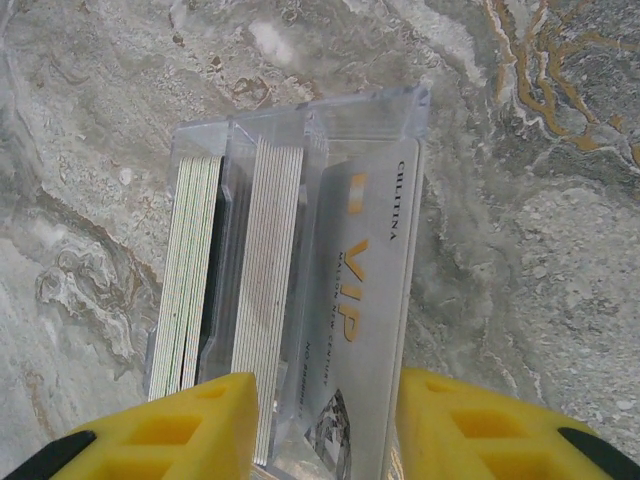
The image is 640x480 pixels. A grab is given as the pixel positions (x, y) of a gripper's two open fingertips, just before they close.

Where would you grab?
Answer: [[222, 262], [343, 270]]

